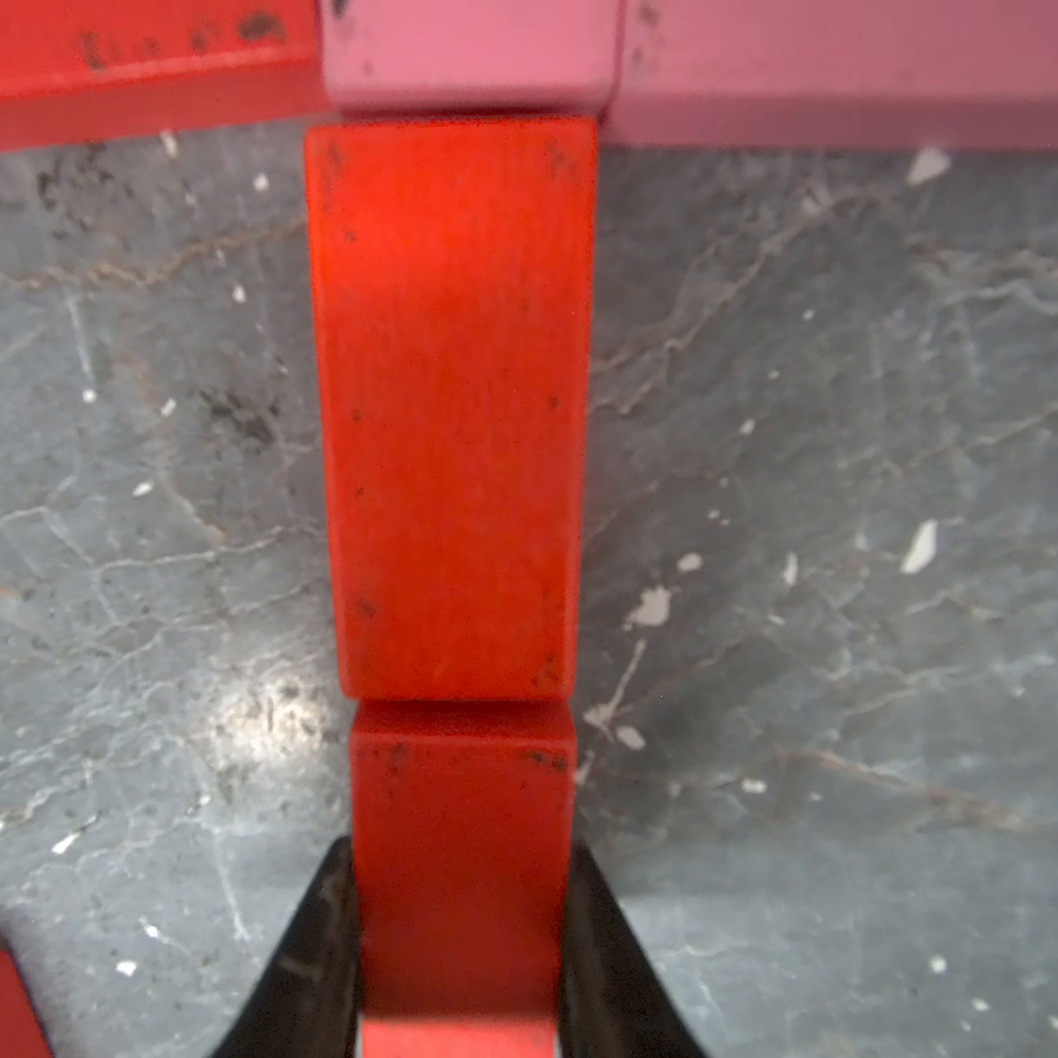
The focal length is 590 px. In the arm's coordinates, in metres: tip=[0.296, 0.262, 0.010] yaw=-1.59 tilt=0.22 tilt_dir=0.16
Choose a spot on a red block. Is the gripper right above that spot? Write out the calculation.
Red block: at (462, 804)
Going straight down, the gripper lands at: (468, 868)
Offset right in the image ~ 0.000 m
Offset up in the image ~ 0.021 m
Image right, in the arm's axes = (cos(yaw), sin(yaw)) = (cos(-1.59), sin(-1.59)) = (-0.019, -1.000)
Image up, in the arm's axes = (-sin(yaw), cos(yaw)) = (1.000, -0.019)
Move = offset right * image right + offset up * image up = 0.000 * (-0.019, -1.000) + 0.021 * (1.000, -0.019) = (0.021, 0.000) m
Target = tip + move = (0.296, 0.262) + (0.021, 0.000) = (0.317, 0.262) m
Length of the move = sqrt(0.021**2 + 0.000**2) = 0.021 m
Lined up (within 0.02 m)? 0.021 >= 0.02, so no
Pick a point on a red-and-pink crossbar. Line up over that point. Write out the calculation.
Red-and-pink crossbar: at (475, 46)
Going straight down, the gripper lands at: (468, 868)
Offset right in the image ~ 0.001 m
Offset up in the image ~ 0.101 m
Image right, in the arm's axes = (cos(yaw), sin(yaw)) = (cos(-1.59), sin(-1.59)) = (-0.019, -1.000)
Image up, in the arm's axes = (-sin(yaw), cos(yaw)) = (1.000, -0.019)
Move = offset right * image right + offset up * image up = 0.001 * (-0.019, -1.000) + 0.101 * (1.000, -0.019) = (0.101, -0.003) m
Target = tip + move = (0.296, 0.262) + (0.101, -0.003) = (0.397, 0.259) m
Length of the move = sqrt(0.101**2 + (-0.003)**2) = 0.101 m
Lined up before moving (within 0.02 m)? 0.101 >= 0.02, so no
